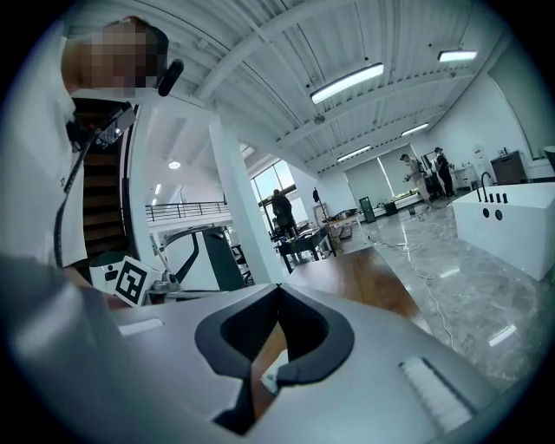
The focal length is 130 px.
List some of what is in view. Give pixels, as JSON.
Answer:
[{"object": "pack", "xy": [271, 376]}]

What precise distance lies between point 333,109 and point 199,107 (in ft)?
7.563

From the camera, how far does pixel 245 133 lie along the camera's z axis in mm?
1809

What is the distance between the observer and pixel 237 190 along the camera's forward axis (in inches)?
48.62

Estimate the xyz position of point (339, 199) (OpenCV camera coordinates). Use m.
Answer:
(2.615, -0.837, 5.295)

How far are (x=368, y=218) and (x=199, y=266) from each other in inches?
219.06

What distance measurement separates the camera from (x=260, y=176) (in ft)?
25.483

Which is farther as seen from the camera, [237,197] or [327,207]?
[327,207]

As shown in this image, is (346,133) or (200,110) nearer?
(200,110)

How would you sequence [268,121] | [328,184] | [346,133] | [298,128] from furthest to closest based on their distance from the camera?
1. [328,184]
2. [346,133]
3. [298,128]
4. [268,121]

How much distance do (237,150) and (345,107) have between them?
219.4 centimetres

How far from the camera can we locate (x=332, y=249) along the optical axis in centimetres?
228.4

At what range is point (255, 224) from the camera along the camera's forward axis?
1248 mm

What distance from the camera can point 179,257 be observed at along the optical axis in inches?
40.52

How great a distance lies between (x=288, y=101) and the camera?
169.2 centimetres

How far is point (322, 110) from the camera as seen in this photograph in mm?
2056

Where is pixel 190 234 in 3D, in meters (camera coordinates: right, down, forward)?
(-0.875, 0.152, 1.147)

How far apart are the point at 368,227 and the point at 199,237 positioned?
481.7 cm
